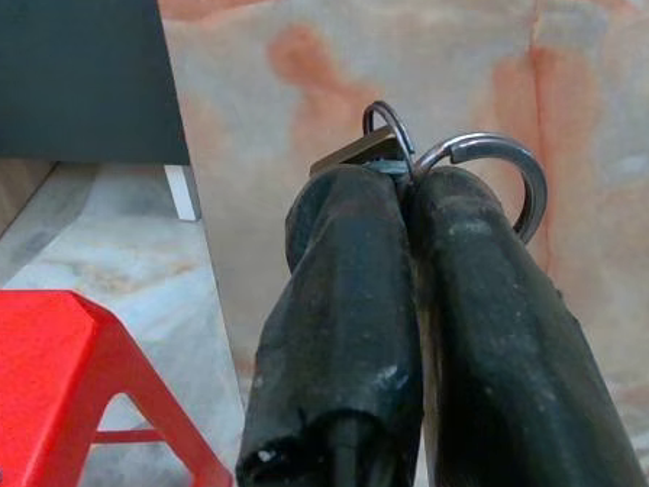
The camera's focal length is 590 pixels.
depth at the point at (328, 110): 192 mm
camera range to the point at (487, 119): 191 mm
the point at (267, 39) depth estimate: 178 mm
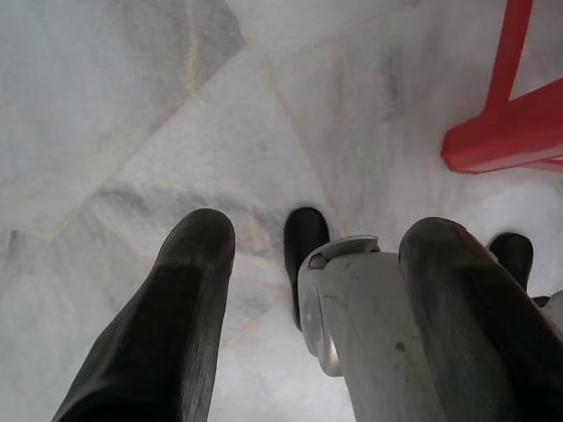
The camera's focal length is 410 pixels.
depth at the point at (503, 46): 507 mm
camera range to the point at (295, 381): 652 mm
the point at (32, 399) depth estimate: 673 mm
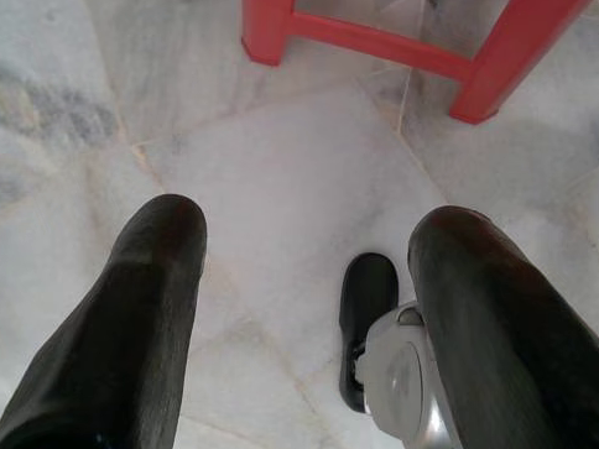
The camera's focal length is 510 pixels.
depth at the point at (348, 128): 660 mm
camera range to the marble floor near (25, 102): 666 mm
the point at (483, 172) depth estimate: 663 mm
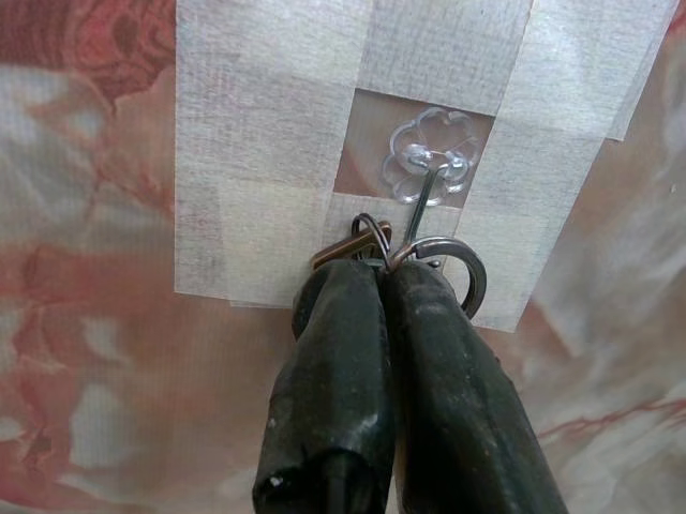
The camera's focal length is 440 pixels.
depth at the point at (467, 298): 129 mm
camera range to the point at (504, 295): 132 mm
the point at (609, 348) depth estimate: 160 mm
